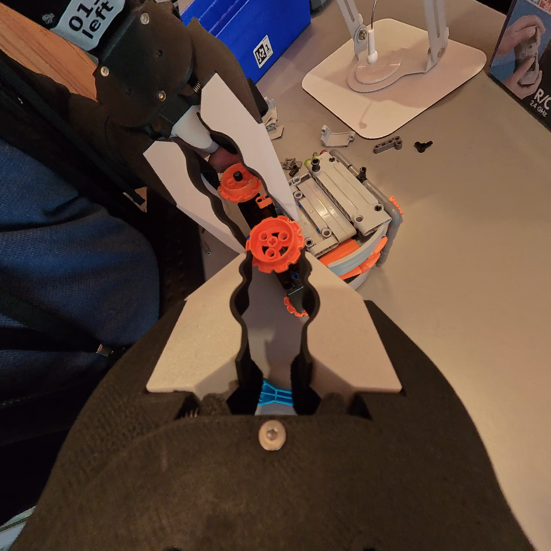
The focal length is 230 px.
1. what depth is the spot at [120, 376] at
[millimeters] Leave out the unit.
65
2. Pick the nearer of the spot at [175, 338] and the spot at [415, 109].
spot at [175, 338]
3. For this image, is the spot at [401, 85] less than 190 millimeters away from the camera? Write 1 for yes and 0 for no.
0
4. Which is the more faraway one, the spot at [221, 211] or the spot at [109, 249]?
spot at [109, 249]
